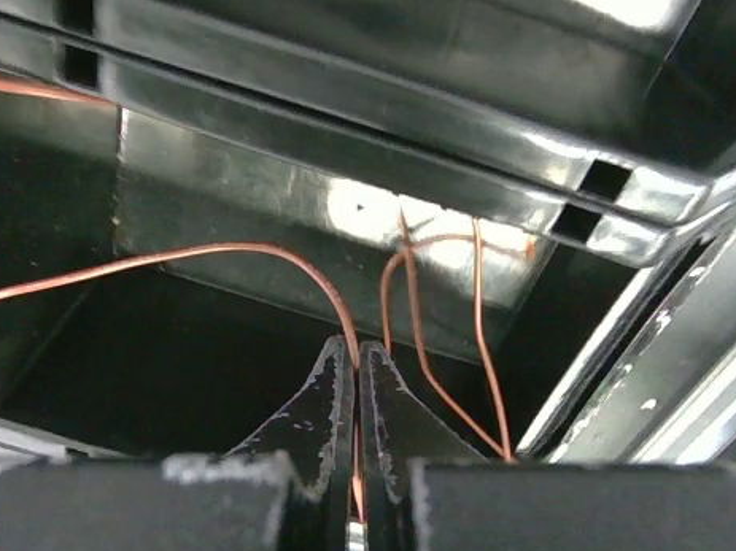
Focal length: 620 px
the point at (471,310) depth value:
22.0 cm.
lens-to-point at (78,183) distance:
17.6 cm.
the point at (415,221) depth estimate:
20.2 cm.
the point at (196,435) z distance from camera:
17.9 cm.
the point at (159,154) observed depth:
19.7 cm.
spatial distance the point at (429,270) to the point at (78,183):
11.2 cm.
